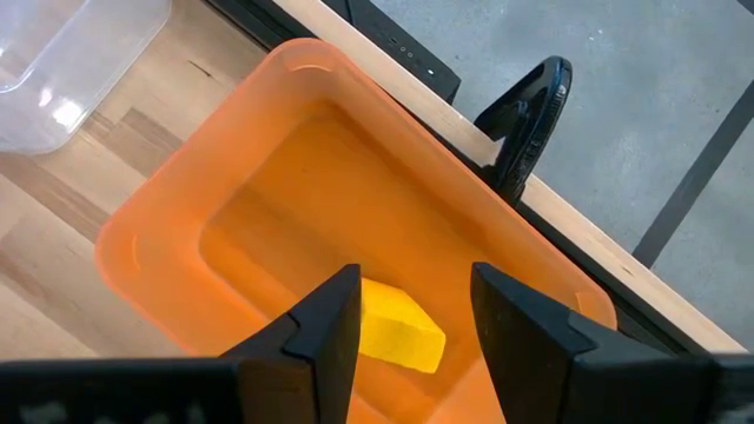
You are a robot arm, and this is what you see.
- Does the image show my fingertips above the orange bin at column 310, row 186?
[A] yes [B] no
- [B]
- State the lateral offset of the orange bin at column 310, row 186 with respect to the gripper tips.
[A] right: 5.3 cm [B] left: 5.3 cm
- [B]
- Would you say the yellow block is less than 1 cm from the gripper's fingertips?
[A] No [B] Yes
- [A]
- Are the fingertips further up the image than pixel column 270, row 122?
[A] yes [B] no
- [B]
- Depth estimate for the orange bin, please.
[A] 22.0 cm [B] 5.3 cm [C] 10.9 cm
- [A]
